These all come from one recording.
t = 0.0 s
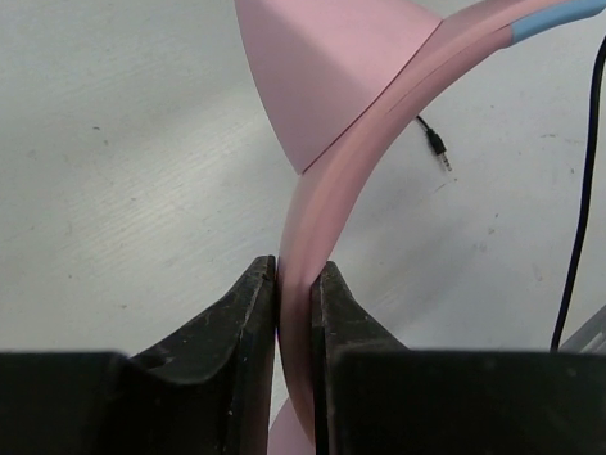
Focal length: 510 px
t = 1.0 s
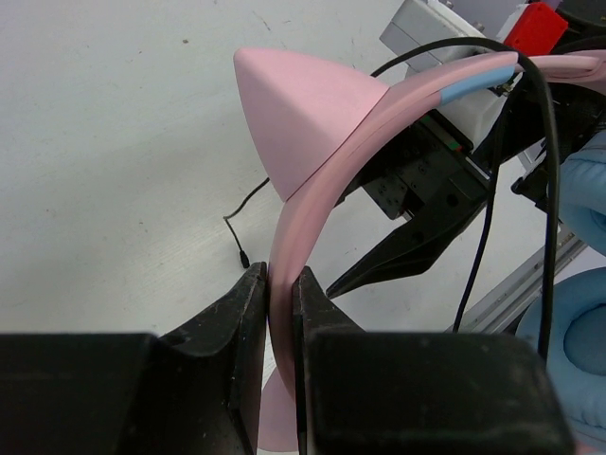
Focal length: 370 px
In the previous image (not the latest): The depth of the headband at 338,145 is 111 millimetres.
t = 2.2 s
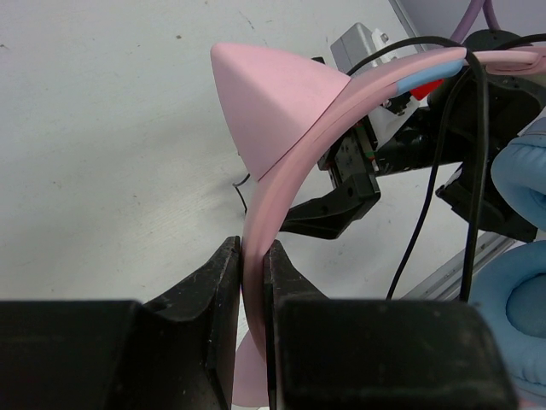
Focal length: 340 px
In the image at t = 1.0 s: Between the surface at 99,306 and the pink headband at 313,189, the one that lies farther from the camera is the surface at 99,306.
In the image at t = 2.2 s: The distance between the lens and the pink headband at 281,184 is 113 millimetres.
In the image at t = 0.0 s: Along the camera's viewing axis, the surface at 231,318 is 98 millimetres out.
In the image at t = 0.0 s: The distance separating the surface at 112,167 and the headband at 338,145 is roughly 230 millimetres.
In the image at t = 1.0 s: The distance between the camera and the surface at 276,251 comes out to 121 millimetres.
